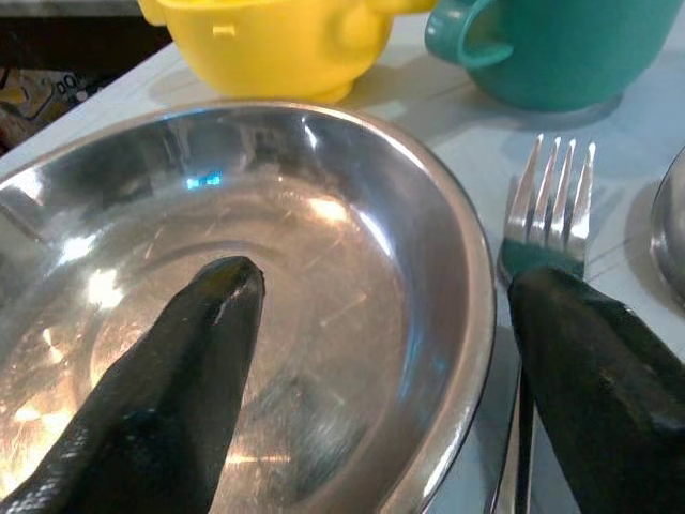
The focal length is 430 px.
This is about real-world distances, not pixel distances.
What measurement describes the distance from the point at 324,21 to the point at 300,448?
0.494ft

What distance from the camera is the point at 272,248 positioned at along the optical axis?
0.158 meters

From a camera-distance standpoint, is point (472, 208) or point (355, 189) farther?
point (355, 189)

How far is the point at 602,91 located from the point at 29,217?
0.222 m

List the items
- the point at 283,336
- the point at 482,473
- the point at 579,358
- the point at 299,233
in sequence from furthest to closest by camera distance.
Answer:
the point at 299,233
the point at 283,336
the point at 482,473
the point at 579,358

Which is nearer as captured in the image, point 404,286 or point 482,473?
point 482,473

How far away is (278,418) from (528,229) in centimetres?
9.3

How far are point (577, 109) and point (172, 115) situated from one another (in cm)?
16.5

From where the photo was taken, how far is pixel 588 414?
6.8 centimetres

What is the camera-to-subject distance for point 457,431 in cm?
7.5

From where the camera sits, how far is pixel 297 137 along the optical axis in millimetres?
161

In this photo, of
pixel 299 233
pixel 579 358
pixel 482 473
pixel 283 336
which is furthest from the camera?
pixel 299 233

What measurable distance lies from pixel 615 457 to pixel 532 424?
39 mm

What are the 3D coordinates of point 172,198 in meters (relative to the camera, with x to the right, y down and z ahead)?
(-0.069, -0.022, 0.177)

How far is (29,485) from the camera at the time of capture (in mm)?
53

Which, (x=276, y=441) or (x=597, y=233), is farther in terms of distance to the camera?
(x=597, y=233)

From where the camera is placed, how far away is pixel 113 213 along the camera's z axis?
0.172 m

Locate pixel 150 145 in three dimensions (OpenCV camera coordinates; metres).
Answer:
(-0.076, -0.042, 0.171)

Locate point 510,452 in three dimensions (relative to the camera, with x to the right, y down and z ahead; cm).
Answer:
(3.7, 4.5, 9.7)

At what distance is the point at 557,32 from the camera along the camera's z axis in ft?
0.495

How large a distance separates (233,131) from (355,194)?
2.19 inches

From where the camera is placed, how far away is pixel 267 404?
11.9 cm

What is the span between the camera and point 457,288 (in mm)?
102
